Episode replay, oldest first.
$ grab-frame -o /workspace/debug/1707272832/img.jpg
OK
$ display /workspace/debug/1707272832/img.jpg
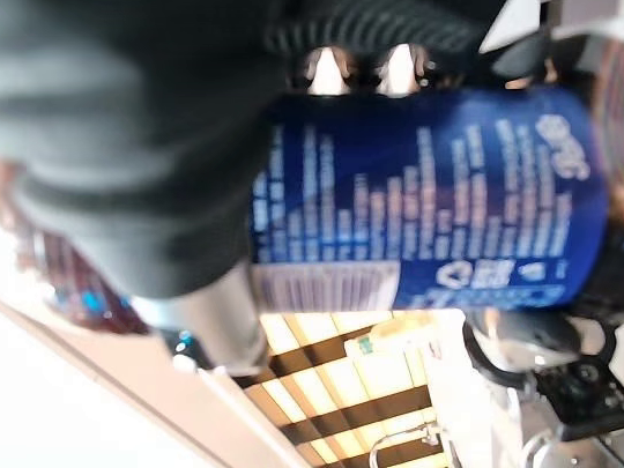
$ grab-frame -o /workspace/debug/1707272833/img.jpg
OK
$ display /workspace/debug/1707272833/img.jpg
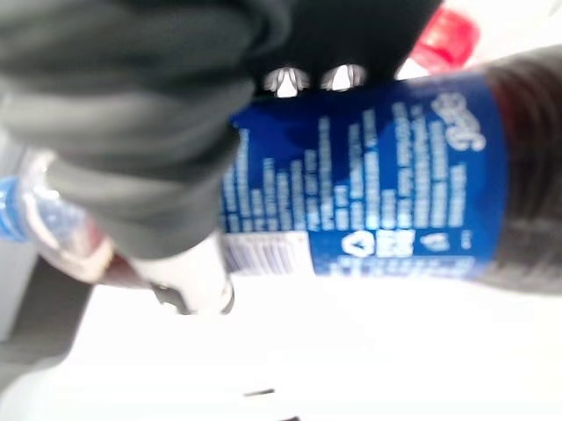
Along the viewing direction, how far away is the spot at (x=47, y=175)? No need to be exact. 5 cm.
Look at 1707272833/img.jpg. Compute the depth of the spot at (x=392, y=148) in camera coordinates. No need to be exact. 7 cm.
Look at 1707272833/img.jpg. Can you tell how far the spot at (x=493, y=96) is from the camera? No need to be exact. 7 cm.
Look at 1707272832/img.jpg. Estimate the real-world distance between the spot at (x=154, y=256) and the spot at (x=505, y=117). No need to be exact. 9 cm.
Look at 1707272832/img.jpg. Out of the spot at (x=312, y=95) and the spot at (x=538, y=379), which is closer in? The spot at (x=312, y=95).
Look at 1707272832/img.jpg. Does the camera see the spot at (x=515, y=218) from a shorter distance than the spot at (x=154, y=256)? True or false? False.
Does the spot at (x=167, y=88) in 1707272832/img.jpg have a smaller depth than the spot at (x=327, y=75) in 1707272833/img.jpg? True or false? True.
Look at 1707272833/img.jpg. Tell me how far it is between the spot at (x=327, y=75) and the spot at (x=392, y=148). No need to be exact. 3 cm.
